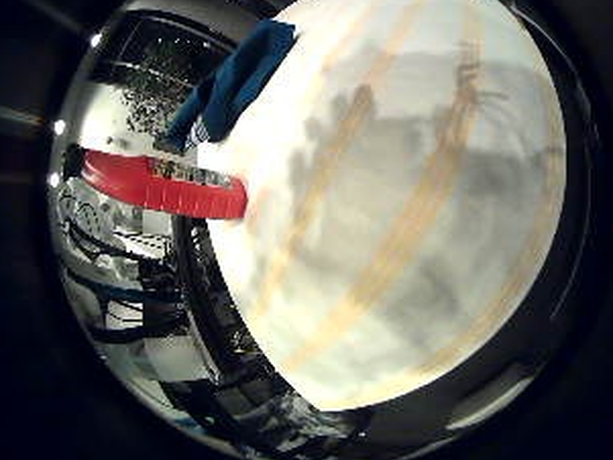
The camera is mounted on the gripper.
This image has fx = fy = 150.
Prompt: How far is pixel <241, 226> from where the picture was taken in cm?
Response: 19.2 centimeters

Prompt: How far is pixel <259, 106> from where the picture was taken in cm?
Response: 18.6 centimeters

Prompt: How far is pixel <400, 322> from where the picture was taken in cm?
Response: 7.3 centimeters

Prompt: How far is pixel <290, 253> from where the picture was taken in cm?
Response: 13.0 centimeters

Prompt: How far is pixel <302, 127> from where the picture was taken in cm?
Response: 12.1 centimeters

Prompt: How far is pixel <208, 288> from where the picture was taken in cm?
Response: 29.5 centimeters

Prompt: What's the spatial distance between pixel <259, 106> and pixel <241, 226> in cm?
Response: 18.4 centimeters

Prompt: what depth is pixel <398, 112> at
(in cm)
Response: 6.6 centimeters

